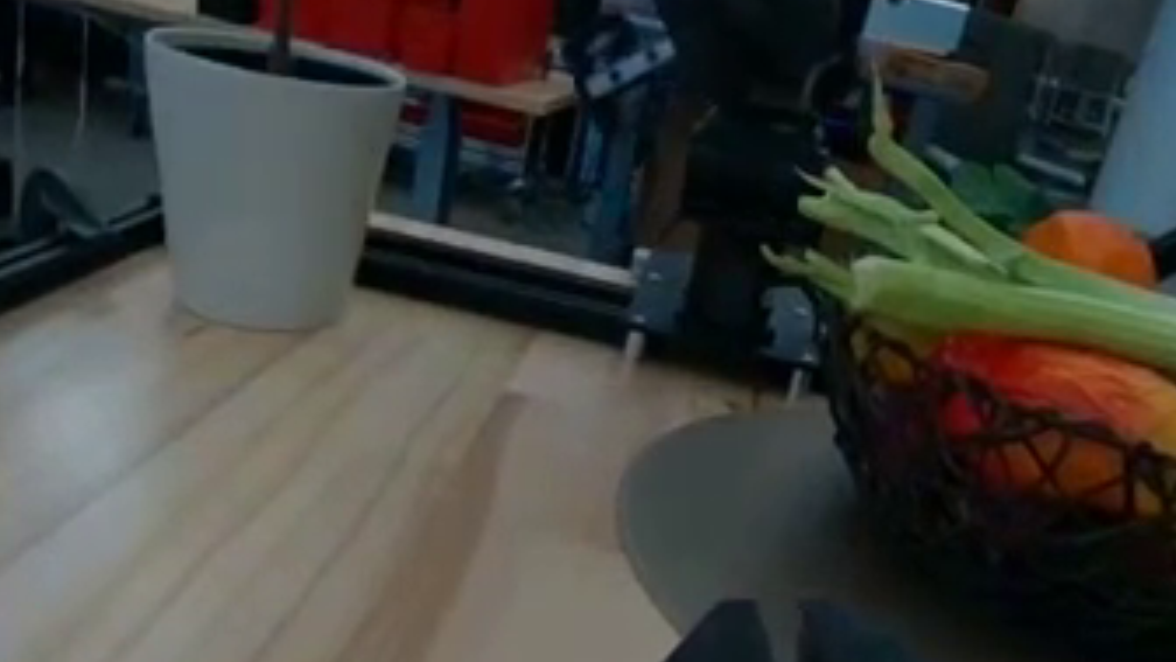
Query: To land on the basket @ (x=1156, y=576), should the white pot @ (x=271, y=141) move up or down on screen?
Result: down
Query: Is the white pot @ (x=271, y=141) more than 6.3 cm in width? Return a boolean.
Result: true
Query: In the wrist camera image, does the basket @ (x=1156, y=576) need to be moved right or left to be at the white pot @ (x=271, y=141)?
Result: left
